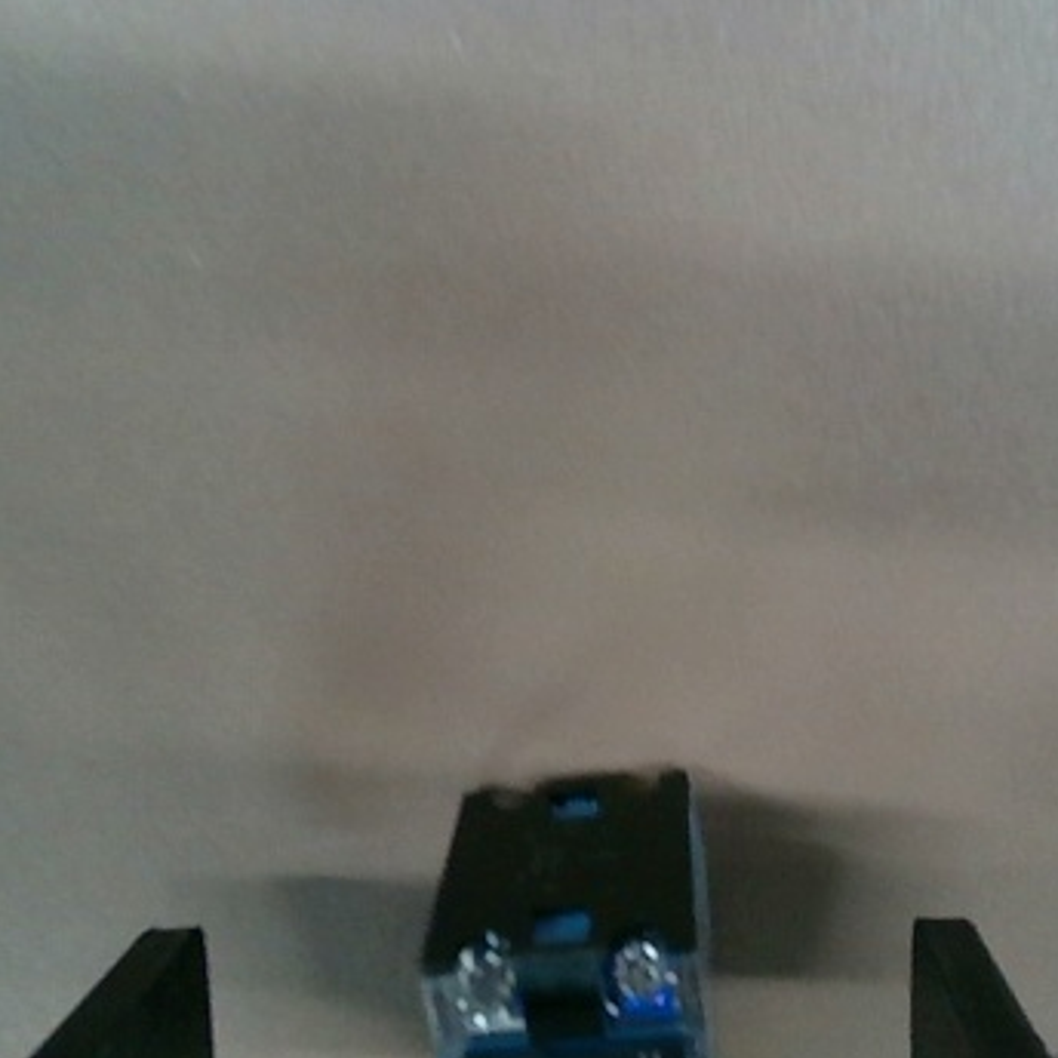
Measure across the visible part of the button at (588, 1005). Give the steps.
Real size: about 2.9 cm
Edges: (429, 1022), (704, 993)
Apparent size = sqrt((704 - 429)^2 + (1022 - 993)^2) = 277 px
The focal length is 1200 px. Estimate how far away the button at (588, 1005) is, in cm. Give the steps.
Depth = focal length * real size / apparent size = 1200 * 2.9 / 277 = 12.6 cm
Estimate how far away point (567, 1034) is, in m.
0.123
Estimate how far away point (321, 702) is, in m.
0.147
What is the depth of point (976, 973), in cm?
13.2
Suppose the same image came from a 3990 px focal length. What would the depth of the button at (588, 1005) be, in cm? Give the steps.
Depth = focal length * real size / apparent size = 3990 * 2.9 / 277 = 41.8 cm
